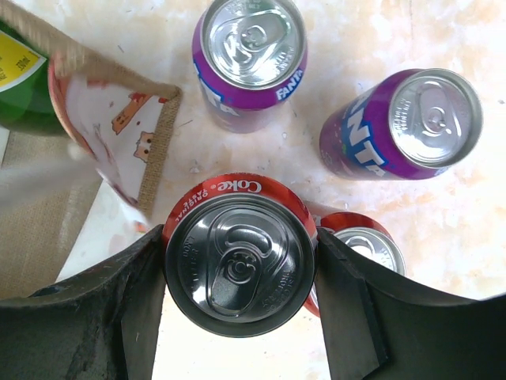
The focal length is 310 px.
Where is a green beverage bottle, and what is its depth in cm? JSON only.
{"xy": [27, 111], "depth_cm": 17.9}
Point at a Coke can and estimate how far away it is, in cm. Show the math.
Location: (239, 233)
Edges: (239, 172), (239, 336)
Span in pixels = 336 - 172 = 164 px
Physical span ~ 6.1 cm
Distance = focal length * physical span / span in pixels = 310 * 6.1 / 164 = 11.5 cm
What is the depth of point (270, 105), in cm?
17.4
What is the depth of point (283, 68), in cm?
16.1
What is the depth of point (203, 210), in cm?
11.3
